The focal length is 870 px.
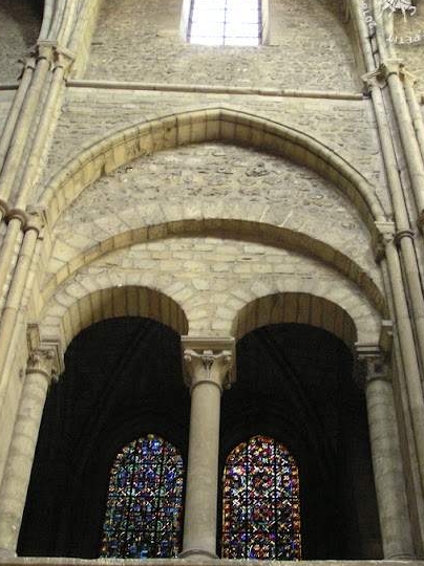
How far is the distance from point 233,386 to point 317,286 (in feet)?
13.9

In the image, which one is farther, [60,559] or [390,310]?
[390,310]

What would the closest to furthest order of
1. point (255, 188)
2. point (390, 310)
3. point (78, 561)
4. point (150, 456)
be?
point (78, 561) → point (390, 310) → point (255, 188) → point (150, 456)

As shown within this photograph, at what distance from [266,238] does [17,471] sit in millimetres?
3722

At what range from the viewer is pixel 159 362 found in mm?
12730

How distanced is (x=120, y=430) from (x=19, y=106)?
187 inches

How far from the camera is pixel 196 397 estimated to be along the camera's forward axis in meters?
7.91

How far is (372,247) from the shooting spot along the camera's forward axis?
897 centimetres

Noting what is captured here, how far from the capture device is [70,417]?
12.4m

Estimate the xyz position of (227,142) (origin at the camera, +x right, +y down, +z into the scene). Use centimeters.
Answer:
(19, -172, 1058)

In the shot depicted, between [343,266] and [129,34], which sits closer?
[343,266]

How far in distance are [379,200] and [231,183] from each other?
173cm

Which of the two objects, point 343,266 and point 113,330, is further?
point 113,330

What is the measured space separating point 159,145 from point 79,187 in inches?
47.3

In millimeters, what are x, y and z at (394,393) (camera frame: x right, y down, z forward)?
(1643, 999, 7873)

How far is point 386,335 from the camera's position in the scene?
8.08 m

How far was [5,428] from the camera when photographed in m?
7.36

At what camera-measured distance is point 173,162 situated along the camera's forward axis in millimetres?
10216

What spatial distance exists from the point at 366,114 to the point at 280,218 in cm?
206

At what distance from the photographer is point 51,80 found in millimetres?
10609

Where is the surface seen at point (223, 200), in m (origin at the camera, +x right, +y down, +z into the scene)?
(0.12, -0.91, 9.64)

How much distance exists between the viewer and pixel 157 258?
9.20m

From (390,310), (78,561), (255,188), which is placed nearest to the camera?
(78,561)
